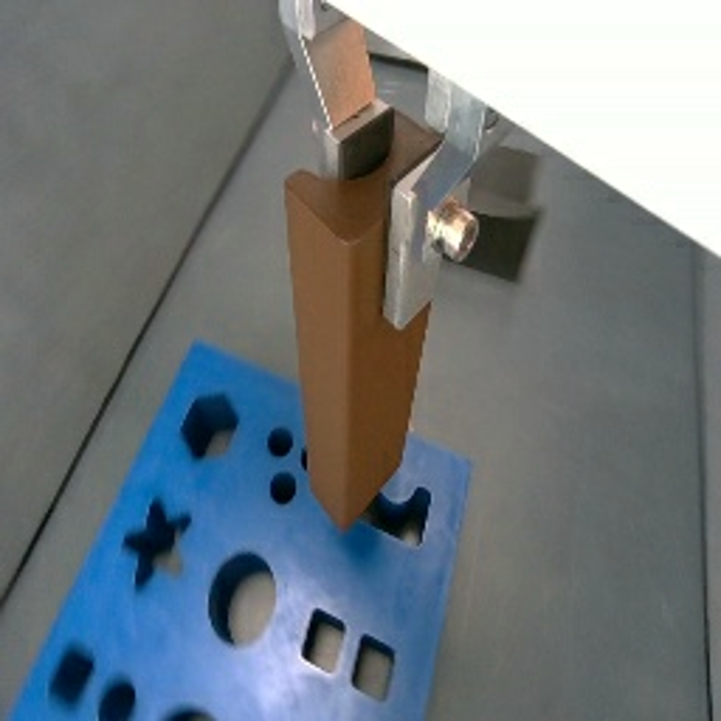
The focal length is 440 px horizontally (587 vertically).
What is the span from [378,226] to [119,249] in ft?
1.183

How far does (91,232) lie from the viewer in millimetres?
389

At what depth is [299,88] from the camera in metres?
0.563

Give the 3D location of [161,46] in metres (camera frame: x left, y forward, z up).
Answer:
(0.197, 0.451, 0.246)

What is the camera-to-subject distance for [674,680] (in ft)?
0.990

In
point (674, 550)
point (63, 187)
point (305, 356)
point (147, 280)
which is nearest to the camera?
point (305, 356)

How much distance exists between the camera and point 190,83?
1.541 ft

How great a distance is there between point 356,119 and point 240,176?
1.340 feet

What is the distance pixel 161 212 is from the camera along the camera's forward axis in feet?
1.432

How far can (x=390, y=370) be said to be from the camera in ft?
0.584

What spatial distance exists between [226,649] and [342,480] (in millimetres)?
131

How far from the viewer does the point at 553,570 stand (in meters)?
0.331

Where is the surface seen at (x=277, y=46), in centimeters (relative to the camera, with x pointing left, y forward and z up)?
(9.5, 56.0, 30.4)

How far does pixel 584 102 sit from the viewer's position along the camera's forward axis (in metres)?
0.064

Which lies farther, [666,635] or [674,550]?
[674,550]

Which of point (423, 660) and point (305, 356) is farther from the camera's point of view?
point (423, 660)

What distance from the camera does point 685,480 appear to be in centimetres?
35.6

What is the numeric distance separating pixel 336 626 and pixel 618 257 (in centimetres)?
38.5

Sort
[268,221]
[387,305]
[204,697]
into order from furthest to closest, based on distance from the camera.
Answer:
[268,221] > [204,697] > [387,305]

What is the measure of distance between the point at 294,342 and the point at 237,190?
17.0 centimetres

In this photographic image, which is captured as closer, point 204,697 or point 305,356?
point 305,356

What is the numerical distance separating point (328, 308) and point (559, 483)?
0.948 feet

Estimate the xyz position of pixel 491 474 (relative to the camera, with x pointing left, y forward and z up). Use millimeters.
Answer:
(-114, 361, -68)
